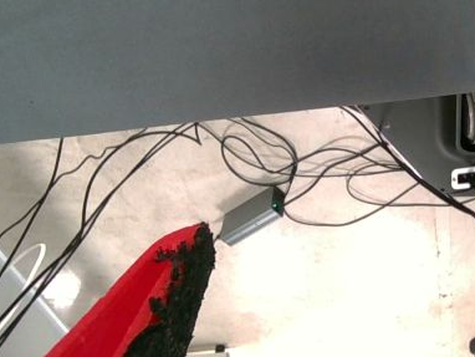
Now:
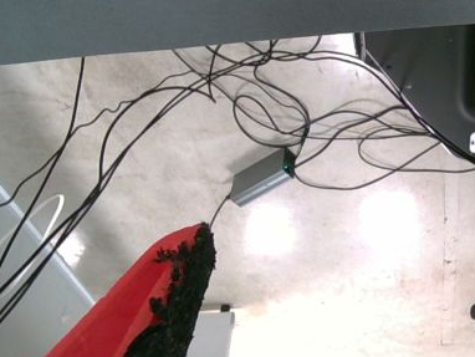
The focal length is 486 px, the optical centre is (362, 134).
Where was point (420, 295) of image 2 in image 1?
[418, 330]
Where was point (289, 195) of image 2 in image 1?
[280, 233]
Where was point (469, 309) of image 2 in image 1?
[468, 343]
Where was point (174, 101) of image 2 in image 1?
[161, 143]
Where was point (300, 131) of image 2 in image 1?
[288, 169]
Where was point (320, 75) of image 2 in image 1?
[305, 114]
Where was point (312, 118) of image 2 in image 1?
[300, 156]
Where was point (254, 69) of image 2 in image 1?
hidden
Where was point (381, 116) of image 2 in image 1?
[367, 152]
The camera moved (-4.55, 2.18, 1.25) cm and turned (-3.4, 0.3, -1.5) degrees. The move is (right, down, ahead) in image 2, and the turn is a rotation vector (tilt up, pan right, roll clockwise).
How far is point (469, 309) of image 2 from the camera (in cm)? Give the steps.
Match in image 1: (468, 343)
Lens distortion: small
With the camera's turn undone = (468, 343) rotated by (3.4, -0.3, 1.5) degrees = (458, 312)
Parallax in x = 458 - 469 = -11 px
Pixels from centre = 458 - 362 = 96 px
Depth = (focal length · move right - pixels from centre · move ahead) / parallax = (486 · (-4.55) - 96 · 1.25) / (-11) = (-2211.3 - 120) / (-11) = -2331.3 / (-11) = 211.9 cm
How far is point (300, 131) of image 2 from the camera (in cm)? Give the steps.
Match in image 1: (288, 169)
Lens distortion: small
With the camera's turn undone = (288, 169) rotated by (3.4, -0.3, 1.5) degrees = (285, 138)
Parallax in x = 285 - 300 = -15 px
Pixels from centre = 285 - 362 = -77 px
Depth = (focal length · move right - pixels from centre · move ahead) / parallax = (486 · (-4.55) - (-77) · 1.25) / (-15) = (-2211.3 - (-96.25)) / (-15) = -2115.05 / (-15) = 141.0 cm
